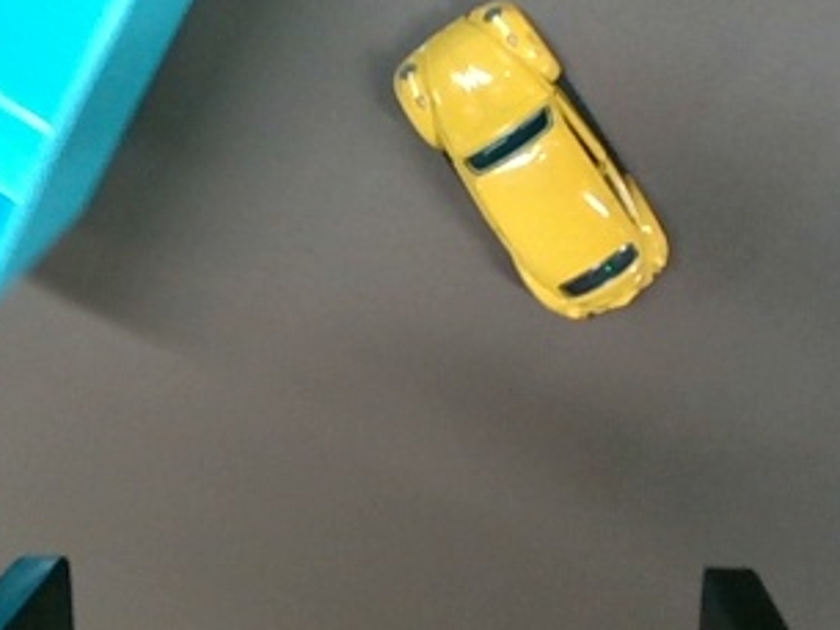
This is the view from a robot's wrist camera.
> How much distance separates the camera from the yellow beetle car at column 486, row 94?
I'd estimate 32.3 cm.
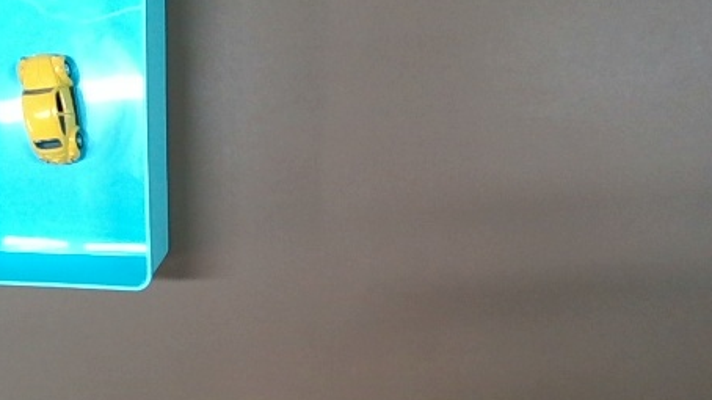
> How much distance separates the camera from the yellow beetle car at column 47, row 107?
I'd estimate 58.2 cm.
